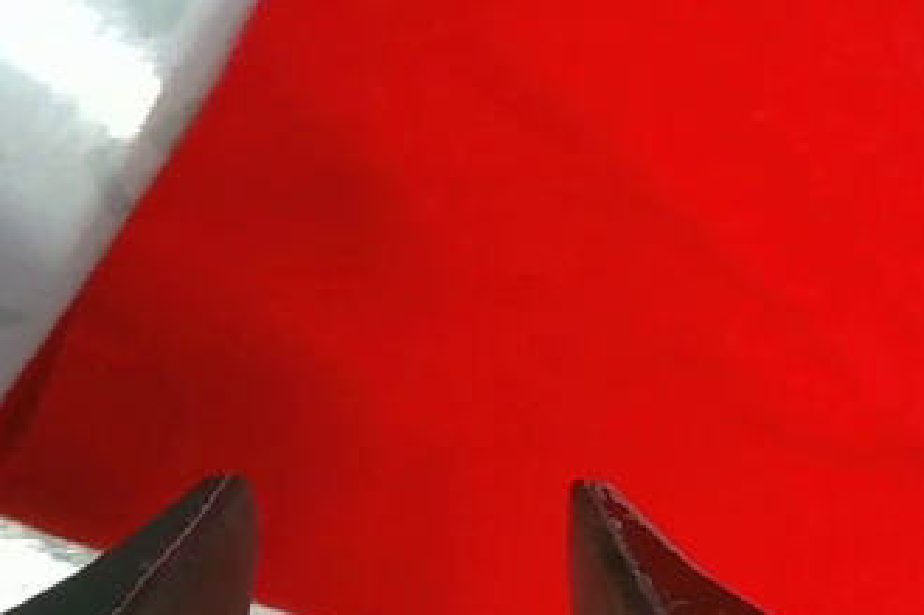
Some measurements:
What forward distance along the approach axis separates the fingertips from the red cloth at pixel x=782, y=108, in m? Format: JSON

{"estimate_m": 0.103}

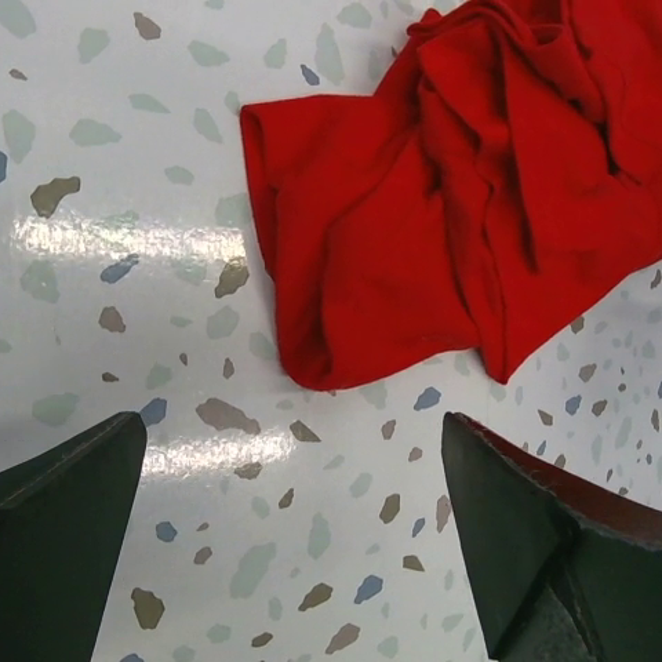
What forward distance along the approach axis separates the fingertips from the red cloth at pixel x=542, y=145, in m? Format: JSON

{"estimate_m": 0.154}

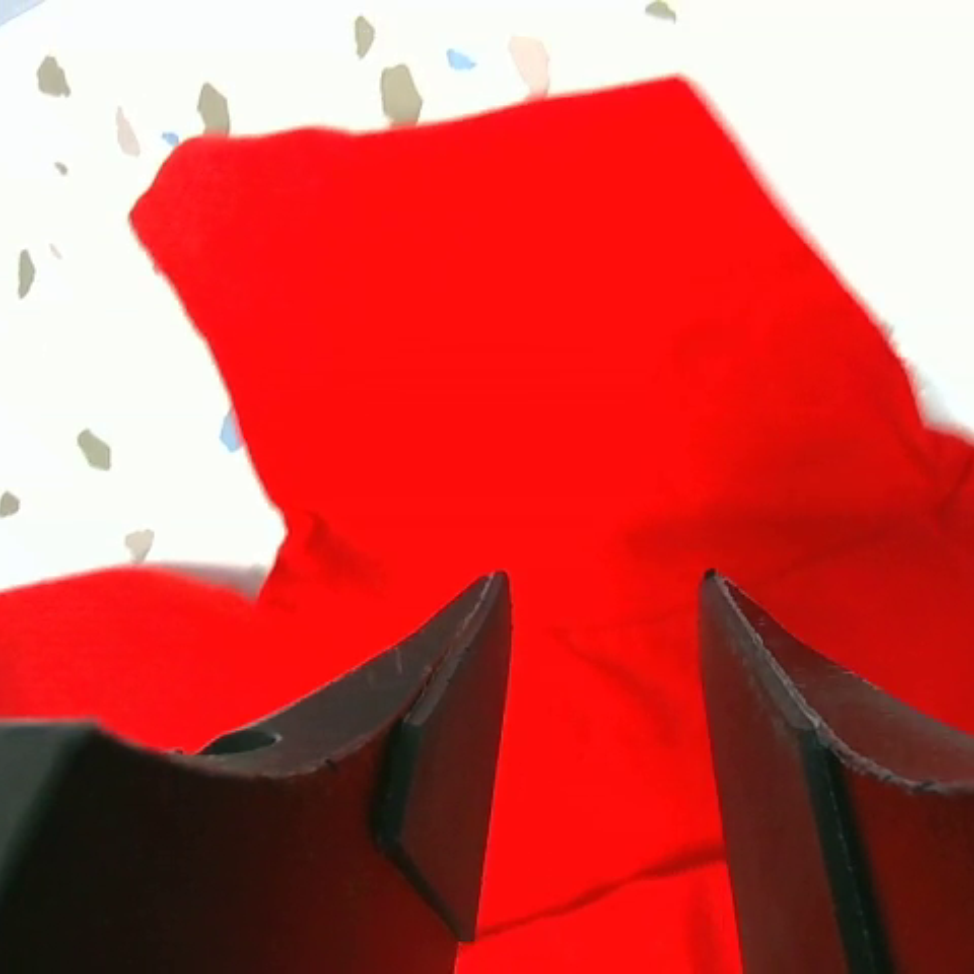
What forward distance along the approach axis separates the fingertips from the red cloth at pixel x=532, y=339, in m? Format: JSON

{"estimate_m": 0.084}

